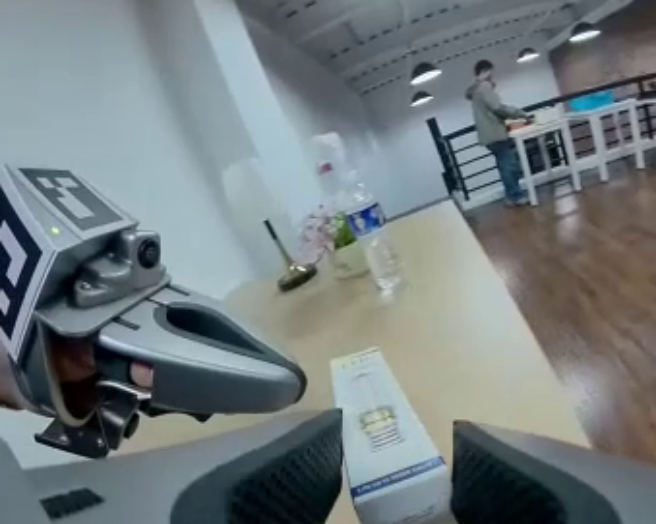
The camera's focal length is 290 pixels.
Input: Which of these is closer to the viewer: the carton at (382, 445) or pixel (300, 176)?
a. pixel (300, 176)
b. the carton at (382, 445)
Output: b
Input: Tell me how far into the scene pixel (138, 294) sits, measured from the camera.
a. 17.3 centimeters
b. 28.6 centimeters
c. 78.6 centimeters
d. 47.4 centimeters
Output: a
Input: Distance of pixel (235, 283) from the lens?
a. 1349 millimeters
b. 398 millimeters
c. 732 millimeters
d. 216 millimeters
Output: a
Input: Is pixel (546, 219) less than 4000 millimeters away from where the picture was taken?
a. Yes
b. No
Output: a
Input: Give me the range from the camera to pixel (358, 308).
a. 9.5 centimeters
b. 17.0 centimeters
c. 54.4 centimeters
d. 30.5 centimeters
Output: c
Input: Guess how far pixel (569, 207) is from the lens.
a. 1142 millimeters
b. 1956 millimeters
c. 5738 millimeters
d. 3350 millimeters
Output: b
